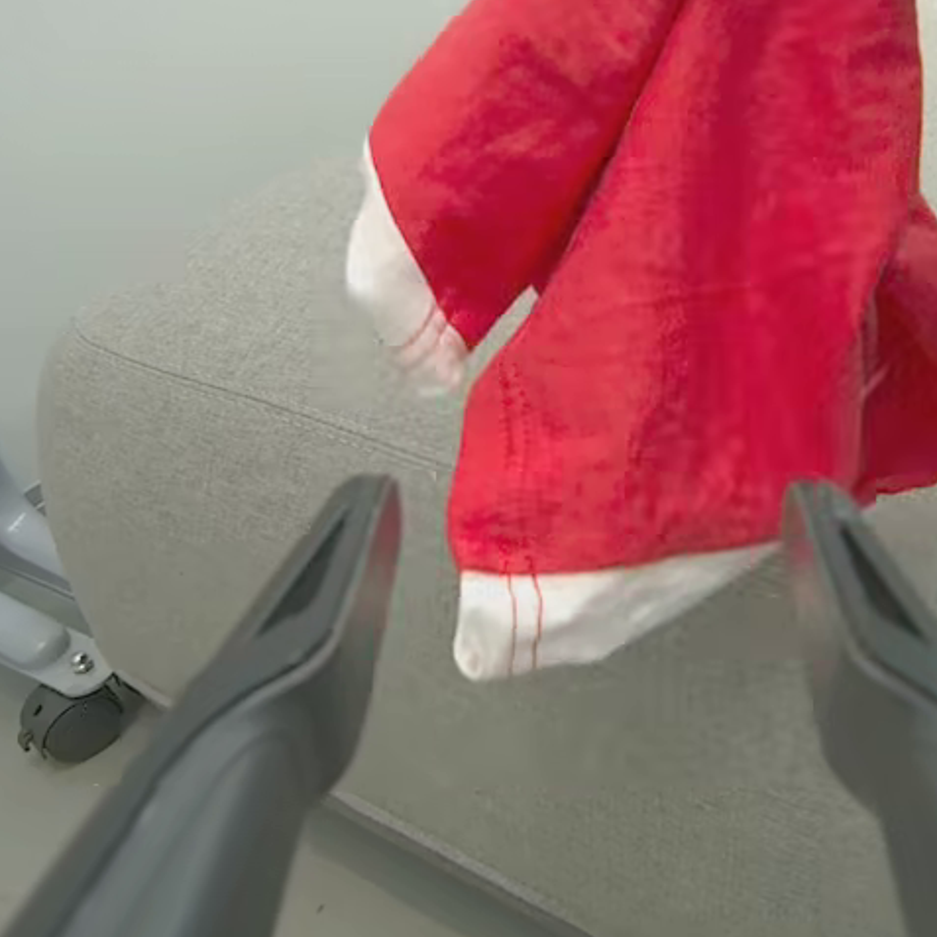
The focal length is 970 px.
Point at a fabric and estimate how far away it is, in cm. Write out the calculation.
Location: (645, 136)
Edge pixels: (346, 262), (917, 177)
Apparent span = √((917 − 346)² + (262 − 177)²) = 577 px
Physical span ≈ 12.8 cm
Depth = focal length × physical span ÷ apparent span = 970 × 12.8 ÷ 577 = 21.5 cm
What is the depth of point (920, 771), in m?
0.075
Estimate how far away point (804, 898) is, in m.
0.359
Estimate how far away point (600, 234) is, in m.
0.210
